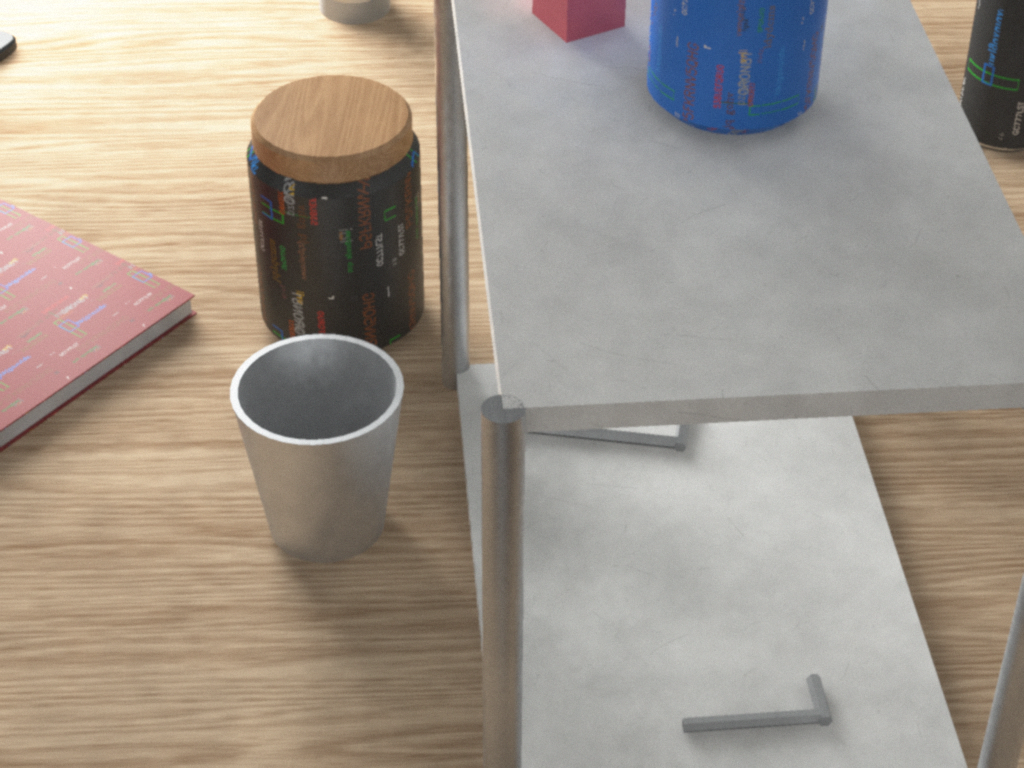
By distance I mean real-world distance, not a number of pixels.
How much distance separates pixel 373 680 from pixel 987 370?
12.44 inches

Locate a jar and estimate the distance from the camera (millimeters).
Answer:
(337,210), 931 millimeters

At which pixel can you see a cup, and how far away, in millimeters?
(322, 477), 840 millimeters

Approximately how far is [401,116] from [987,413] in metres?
0.32

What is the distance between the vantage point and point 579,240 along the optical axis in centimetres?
68.1

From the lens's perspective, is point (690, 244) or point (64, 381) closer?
point (690, 244)

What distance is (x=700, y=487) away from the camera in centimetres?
90.7

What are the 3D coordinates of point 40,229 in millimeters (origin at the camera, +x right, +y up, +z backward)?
(-250, 82, -1057)

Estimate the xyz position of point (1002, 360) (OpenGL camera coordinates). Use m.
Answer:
(0.155, 0.007, -0.632)

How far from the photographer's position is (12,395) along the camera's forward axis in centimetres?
95.2

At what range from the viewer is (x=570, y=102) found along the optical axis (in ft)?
2.46

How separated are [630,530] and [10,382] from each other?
1.016 feet

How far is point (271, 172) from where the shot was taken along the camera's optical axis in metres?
0.94

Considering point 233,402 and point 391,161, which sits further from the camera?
point 391,161

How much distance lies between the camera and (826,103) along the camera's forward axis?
2.460 feet

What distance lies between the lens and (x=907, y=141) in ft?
2.39

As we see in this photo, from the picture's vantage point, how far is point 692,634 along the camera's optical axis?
2.746 feet

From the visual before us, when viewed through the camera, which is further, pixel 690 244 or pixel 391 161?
pixel 391 161

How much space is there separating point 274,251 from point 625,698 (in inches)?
11.46
